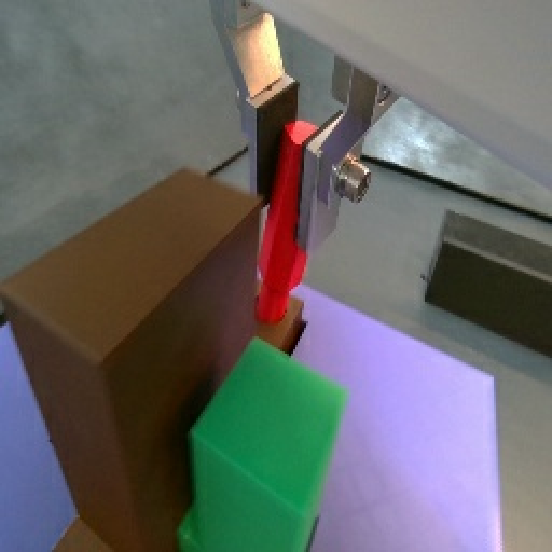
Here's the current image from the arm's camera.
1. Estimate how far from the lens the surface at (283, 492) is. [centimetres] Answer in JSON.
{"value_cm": 7.2}
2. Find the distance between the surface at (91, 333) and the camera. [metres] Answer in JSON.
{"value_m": 0.060}
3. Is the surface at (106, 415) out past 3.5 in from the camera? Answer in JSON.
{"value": false}
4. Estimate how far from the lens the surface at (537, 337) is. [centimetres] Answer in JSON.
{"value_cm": 27.0}
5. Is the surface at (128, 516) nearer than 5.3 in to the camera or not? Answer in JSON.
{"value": true}
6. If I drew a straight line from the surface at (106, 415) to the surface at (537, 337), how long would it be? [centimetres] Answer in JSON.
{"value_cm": 32.4}
